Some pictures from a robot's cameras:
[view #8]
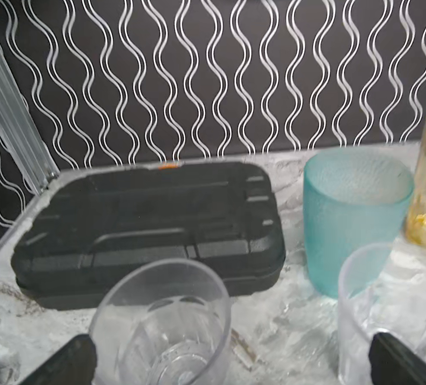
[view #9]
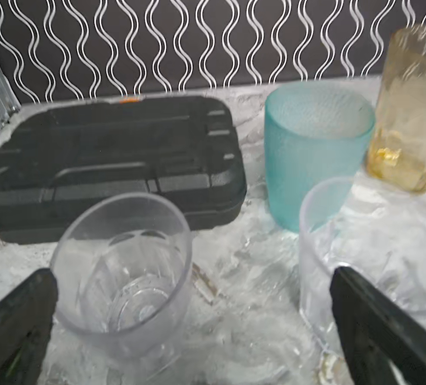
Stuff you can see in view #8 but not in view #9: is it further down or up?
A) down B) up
B) up
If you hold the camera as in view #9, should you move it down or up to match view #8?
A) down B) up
B) up
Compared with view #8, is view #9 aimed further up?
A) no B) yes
A) no
